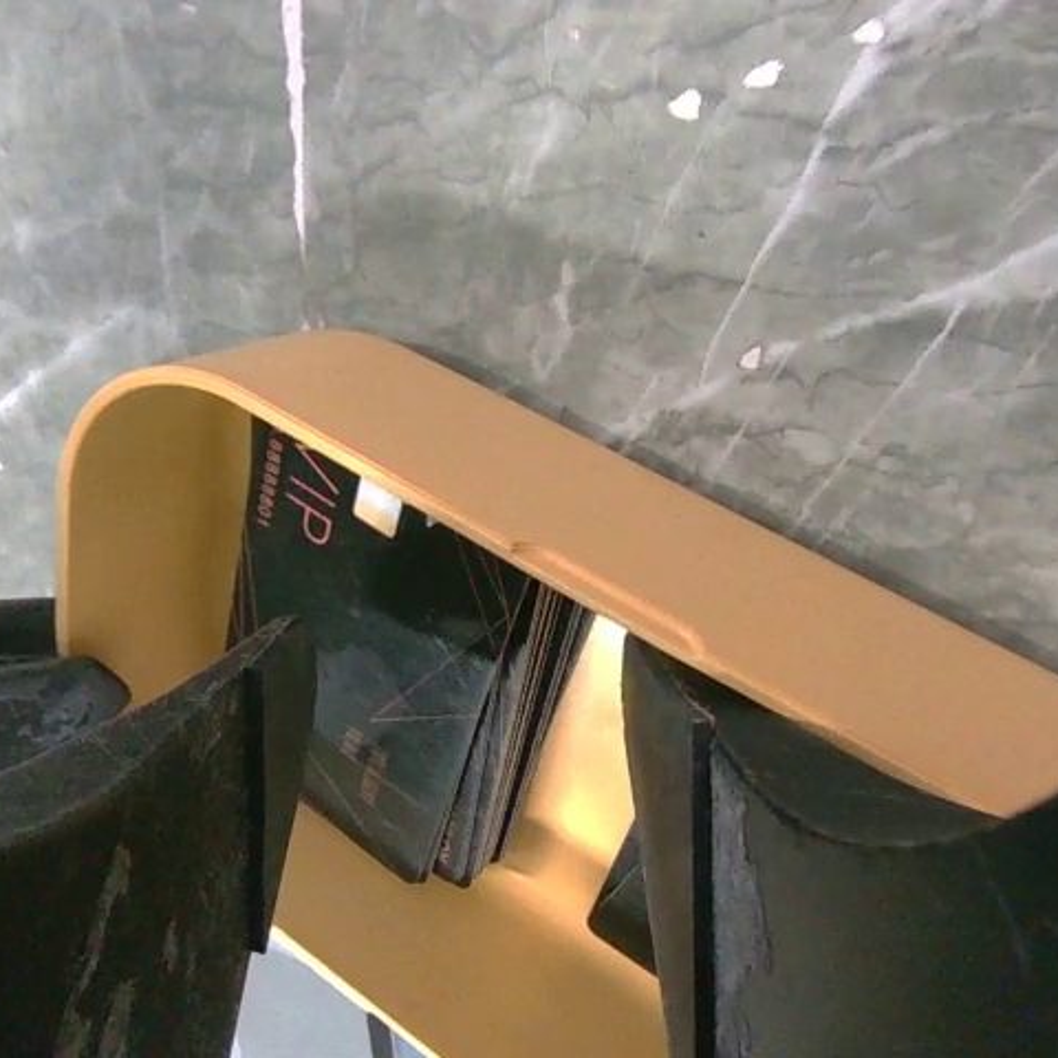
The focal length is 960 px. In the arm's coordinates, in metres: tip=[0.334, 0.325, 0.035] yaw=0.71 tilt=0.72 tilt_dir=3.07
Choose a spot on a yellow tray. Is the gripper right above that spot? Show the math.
Yellow tray: at (477, 964)
Spot straight below the gripper: (479, 635)
Error right in the picture ≈ -0.002 m
Error up in the picture ≈ -0.070 m
Picture right, in the arm's axes = (cos(yaw), sin(yaw)) = (cos(0.71), sin(0.71)) = (0.758, 0.652)
Picture up, in the arm's axes = (-sin(yaw), cos(yaw)) = (-0.652, 0.758)
Move = error right × picture right + error up × picture up = -0.002 × (0.758, 0.652) + (-0.070) × (-0.652, 0.758) = (0.044, -0.054) m
New position = tip + move = (0.334, 0.325) + (0.044, -0.054) = (0.378, 0.271) m
Length of the move = √(0.044² + (-0.054)²) = 0.070 m
Lined up (within 0.02 m)? 0.070 ≥ 0.02, so no
